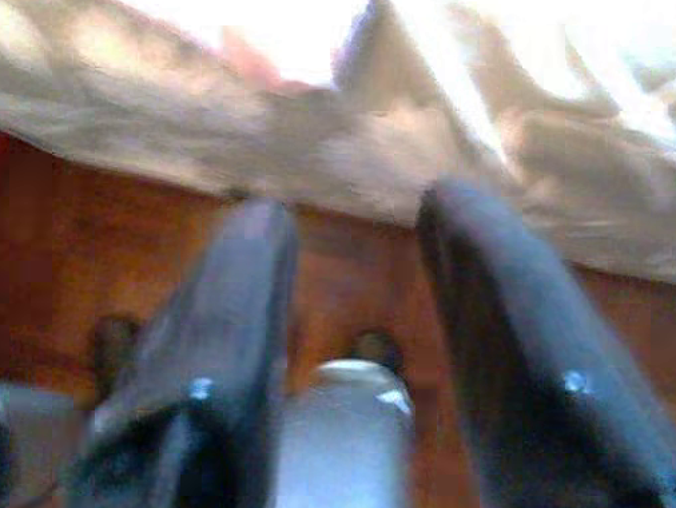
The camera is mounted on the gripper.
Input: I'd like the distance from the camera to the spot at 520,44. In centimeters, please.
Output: Roughly 25.9 cm from the viewpoint.
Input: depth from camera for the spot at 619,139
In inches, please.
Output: Somewhere near 11.0 in.
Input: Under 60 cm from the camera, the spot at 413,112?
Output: yes
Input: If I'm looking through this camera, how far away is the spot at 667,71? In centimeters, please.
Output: Looks like 25.9 cm.
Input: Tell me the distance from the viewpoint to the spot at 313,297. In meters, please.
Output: Roughly 0.696 m.
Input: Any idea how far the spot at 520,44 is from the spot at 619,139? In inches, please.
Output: roughly 3.0 in
